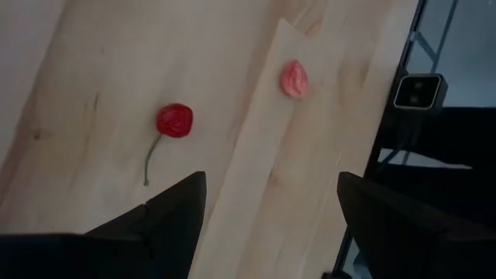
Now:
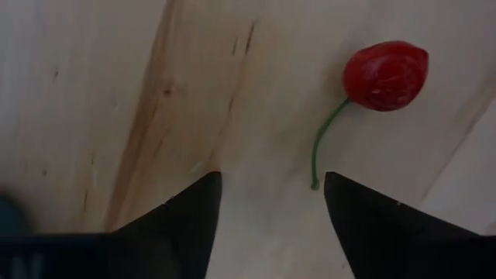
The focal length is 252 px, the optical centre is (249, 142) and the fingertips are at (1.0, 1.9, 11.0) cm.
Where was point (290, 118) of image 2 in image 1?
[128, 146]
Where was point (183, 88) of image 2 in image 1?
[49, 132]
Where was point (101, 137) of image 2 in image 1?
out of view
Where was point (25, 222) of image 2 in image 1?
out of view
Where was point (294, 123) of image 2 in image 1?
[131, 148]
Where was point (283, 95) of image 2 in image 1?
[122, 133]
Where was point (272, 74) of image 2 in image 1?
[113, 121]
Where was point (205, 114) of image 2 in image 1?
[67, 148]
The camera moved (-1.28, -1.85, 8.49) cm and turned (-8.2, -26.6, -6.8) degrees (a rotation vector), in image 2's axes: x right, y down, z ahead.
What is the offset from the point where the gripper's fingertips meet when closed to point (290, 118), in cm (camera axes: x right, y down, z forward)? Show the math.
Match in image 1: (128, 146)
Lens distortion: small
Corrected for the turn = (128, 146) rotated by (8.2, 26.6, 6.8) degrees = (255, 104)
Shift in x = 255 - 290 = -35 px
Pixels from centre = 255 - 249 = 6 px
Depth = (focal length × move right - pixels from centre × move ahead) / shift = (252 × (-1.28) - 6 × 8.49) / (-35) = (-322.56 - 50.94) / (-35) = -373.5 / (-35) = 10.7 cm
Right of the camera = (x - centre x) × depth / focal length = (290 - 249) × 10.7 / 252 = 1.7 cm
Down from the camera = (y - centre y) × depth / focal length = (118 - 142) × 10.7 / 252 = -1.0 cm
Offset = (right, down, depth) - fingertips = (1.7, -1.0, 10.7) - (1.0, 1.9, 11.0) = (0.7, -2.9, -0.3) cm
Between the fingers? no
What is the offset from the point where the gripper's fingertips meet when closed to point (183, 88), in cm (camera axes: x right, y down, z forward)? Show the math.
Match in image 1: (49, 132)
Lens distortion: small, but the point shifts too little to triangulate reliably
Depth by eye ≈ 9.3 cm
Right of the camera = (x - centre x) × depth / focal length = (183 - 249) × 9.3 / 252 = -2.4 cm
Down from the camera = (y - centre y) × depth / focal length = (88 - 142) × 9.3 / 252 = -2.0 cm
Offset = (right, down, depth) - fingertips = (-2.4, -2.0, 9.3) - (1.0, 1.9, 11.0) = (-3.4, -3.9, -1.7) cm
Between the fingers? no
